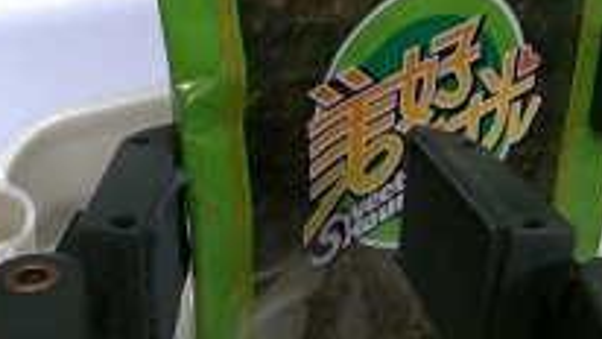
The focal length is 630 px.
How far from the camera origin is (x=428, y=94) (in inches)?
4.18

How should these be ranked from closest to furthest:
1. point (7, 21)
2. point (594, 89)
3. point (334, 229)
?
point (334, 229) → point (594, 89) → point (7, 21)

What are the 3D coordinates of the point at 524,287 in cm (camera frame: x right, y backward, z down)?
(2.6, -7.5, 1.4)

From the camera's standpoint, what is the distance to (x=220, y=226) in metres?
0.091

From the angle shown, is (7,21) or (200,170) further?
(7,21)

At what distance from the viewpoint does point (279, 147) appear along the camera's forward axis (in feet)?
0.304

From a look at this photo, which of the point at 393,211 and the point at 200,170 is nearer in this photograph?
the point at 200,170

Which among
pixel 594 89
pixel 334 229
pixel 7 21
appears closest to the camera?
pixel 334 229

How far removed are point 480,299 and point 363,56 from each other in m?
0.039

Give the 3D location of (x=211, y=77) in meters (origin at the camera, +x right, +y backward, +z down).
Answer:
(-0.012, -0.083, -0.012)

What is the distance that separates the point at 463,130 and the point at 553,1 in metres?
0.028

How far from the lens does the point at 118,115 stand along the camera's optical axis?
0.158 metres

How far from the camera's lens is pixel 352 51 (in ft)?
0.311

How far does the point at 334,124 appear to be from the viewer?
97 mm

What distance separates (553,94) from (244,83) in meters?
0.068

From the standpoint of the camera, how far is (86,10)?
0.218 meters

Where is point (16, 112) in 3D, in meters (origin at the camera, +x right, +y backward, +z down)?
(-0.087, -0.188, -0.017)

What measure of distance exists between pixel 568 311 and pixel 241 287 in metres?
0.046

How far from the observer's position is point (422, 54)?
103 millimetres

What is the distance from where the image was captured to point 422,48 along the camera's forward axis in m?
0.102

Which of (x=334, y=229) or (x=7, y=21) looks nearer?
(x=334, y=229)

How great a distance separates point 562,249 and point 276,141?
40mm

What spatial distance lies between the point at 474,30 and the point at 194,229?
0.186 ft
